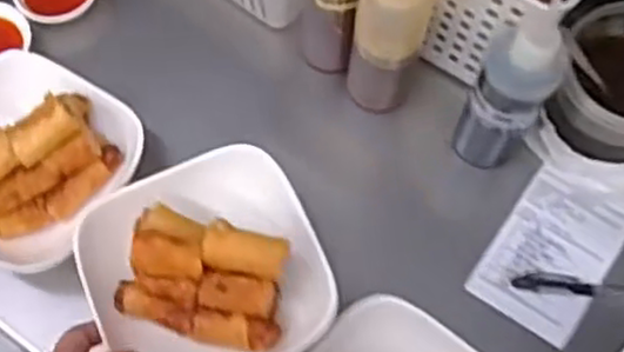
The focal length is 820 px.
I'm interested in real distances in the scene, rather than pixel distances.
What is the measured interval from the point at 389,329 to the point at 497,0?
0.230 meters

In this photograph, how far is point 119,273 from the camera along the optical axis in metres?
0.538

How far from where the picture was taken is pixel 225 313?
0.521 metres

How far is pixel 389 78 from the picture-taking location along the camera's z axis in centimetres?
63.5

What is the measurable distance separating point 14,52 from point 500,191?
16.16 inches

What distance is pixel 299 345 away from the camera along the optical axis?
51.3 cm

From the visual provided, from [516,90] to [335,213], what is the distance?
39.6 cm

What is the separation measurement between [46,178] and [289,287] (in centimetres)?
19.4

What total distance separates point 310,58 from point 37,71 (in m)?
0.215

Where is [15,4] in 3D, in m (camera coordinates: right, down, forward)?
(-0.244, -0.141, 0.665)

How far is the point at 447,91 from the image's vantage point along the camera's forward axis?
668mm

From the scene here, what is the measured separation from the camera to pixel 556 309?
598 mm

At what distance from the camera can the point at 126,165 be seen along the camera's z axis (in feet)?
1.964

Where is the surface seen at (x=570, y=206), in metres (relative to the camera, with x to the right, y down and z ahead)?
(0.191, 0.024, 0.629)

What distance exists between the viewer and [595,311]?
60.0 centimetres

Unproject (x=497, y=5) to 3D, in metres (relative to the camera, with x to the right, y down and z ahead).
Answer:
(0.122, -0.113, 0.567)

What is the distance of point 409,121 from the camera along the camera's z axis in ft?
2.258
